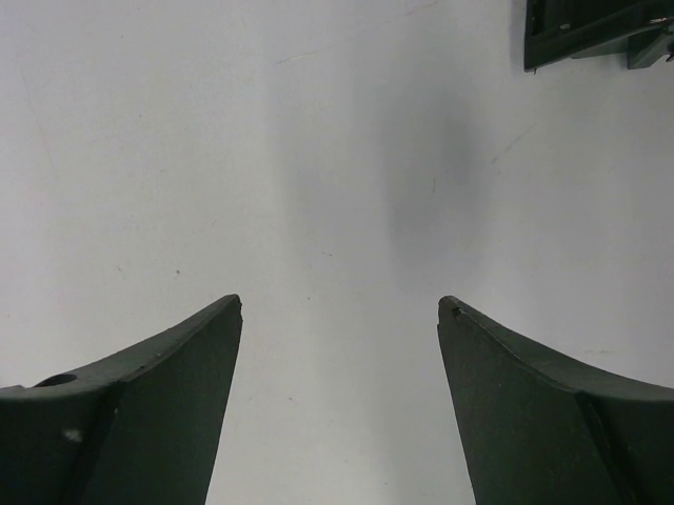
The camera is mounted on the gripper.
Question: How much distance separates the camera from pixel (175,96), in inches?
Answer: 12.9in

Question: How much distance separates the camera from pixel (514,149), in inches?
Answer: 9.7in

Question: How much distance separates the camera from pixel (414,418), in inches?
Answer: 11.7in

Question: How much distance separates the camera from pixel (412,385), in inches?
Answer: 11.6in

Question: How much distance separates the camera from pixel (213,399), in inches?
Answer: 4.6in

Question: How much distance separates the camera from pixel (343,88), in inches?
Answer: 10.9in

